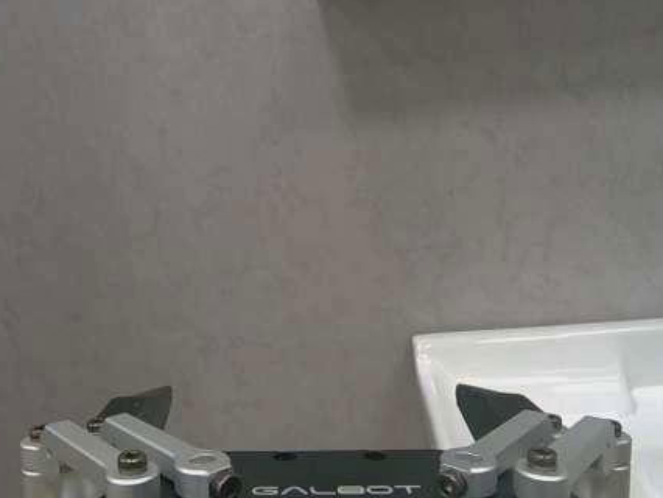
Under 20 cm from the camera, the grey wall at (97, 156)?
yes
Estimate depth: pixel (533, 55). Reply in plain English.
Pixel (533, 55) is at a depth of 8.7 cm.
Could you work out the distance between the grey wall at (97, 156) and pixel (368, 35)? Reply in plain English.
The actual distance between the grey wall at (97, 156) and pixel (368, 35) is close to 4.4 cm.
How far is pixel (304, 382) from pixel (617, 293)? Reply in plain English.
The real-world distance between pixel (304, 382) and pixel (617, 293) is approximately 4.9 cm.
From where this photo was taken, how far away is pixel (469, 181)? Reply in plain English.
From the viewpoint of this photo, pixel (469, 181) is 9.0 cm away.
